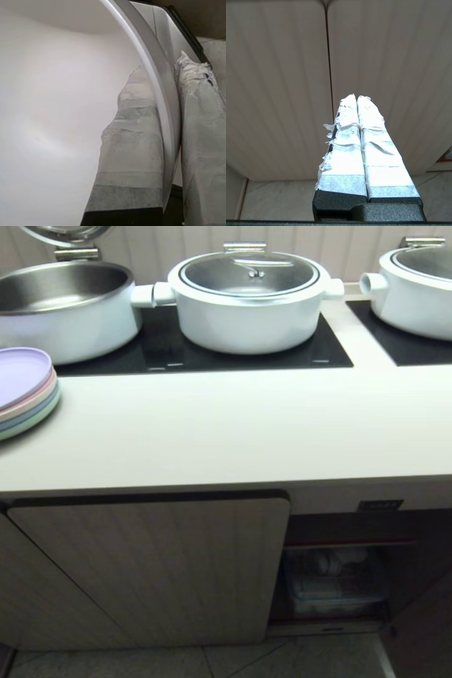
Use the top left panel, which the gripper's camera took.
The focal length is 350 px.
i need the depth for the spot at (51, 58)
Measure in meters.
About 0.170 m.
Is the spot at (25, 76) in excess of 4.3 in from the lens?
Yes.
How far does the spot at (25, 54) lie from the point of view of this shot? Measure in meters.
Depth: 0.169 m.
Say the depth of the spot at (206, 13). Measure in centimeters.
I'd say 93.6 cm.
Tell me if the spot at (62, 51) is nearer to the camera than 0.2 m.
Yes.
